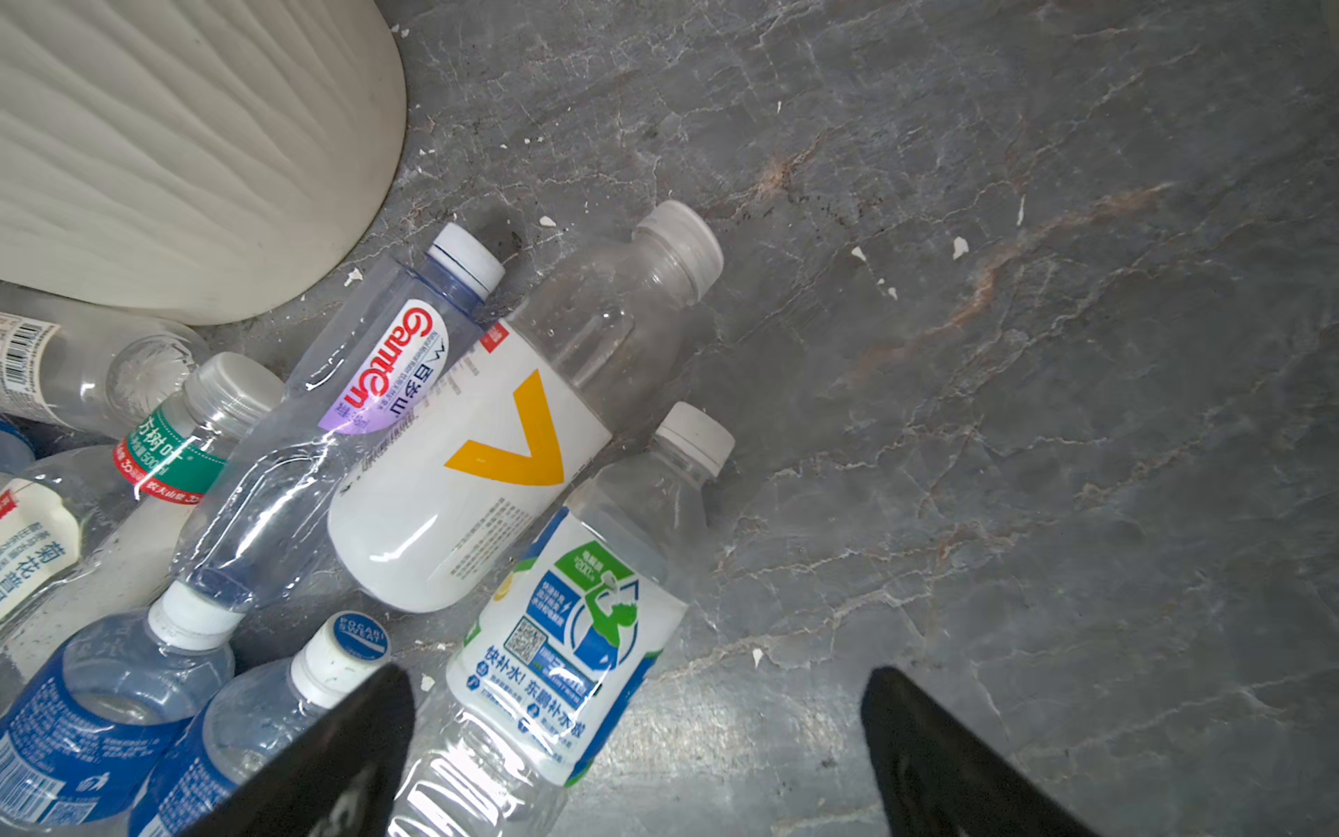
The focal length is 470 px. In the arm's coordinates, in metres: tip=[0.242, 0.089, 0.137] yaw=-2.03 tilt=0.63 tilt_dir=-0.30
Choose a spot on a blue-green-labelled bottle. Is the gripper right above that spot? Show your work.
Blue-green-labelled bottle: at (572, 637)
Where the gripper would land: (658, 607)
Error right in the picture: about -0.029 m
Error up in the picture: about -0.009 m
Picture right, in the arm's axes = (cos(yaw), sin(yaw)) = (cos(-2.03), sin(-2.03)) = (-0.443, -0.896)
Picture up, in the arm's axes = (-sin(yaw), cos(yaw)) = (0.896, -0.443)
Move = error right * picture right + error up * picture up = -0.029 * (-0.443, -0.896) + (-0.009) * (0.896, -0.443) = (0.005, 0.030) m
Goal = tip + move = (0.242, 0.089) + (0.005, 0.030) = (0.247, 0.119) m
Distance to move = sqrt(0.005^2 + 0.030^2) = 0.030 m
Lined up (within 0.02 m)? 0.030 >= 0.02, so no
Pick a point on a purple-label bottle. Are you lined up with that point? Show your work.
Purple-label bottle: at (376, 376)
Where the gripper would land: (658, 607)
Error right in the picture: about -0.117 m
Error up in the picture: about 0.083 m
Picture right, in the arm's axes = (cos(yaw), sin(yaw)) = (cos(-2.03), sin(-2.03)) = (-0.443, -0.896)
Picture up, in the arm's axes = (-sin(yaw), cos(yaw)) = (0.896, -0.443)
Move = error right * picture right + error up * picture up = -0.117 * (-0.443, -0.896) + 0.083 * (0.896, -0.443) = (0.126, 0.068) m
Goal = tip + move = (0.242, 0.089) + (0.126, 0.068) = (0.368, 0.157) m
Distance to move = sqrt(0.126^2 + 0.068^2) = 0.143 m
Lined up (within 0.02 m)? 0.143 >= 0.02, so no
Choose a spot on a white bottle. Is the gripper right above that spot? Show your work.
White bottle: at (470, 464)
Where the gripper would land: (658, 607)
Error right in the picture: about -0.066 m
Error up in the picture: about 0.046 m
Picture right, in the arm's axes = (cos(yaw), sin(yaw)) = (cos(-2.03), sin(-2.03)) = (-0.443, -0.896)
Picture up, in the arm's axes = (-sin(yaw), cos(yaw)) = (0.896, -0.443)
Move = error right * picture right + error up * picture up = -0.066 * (-0.443, -0.896) + 0.046 * (0.896, -0.443) = (0.070, 0.039) m
Goal = tip + move = (0.242, 0.089) + (0.070, 0.039) = (0.312, 0.128) m
Distance to move = sqrt(0.070^2 + 0.039^2) = 0.080 m
Lined up (within 0.02 m)? 0.080 >= 0.02, so no
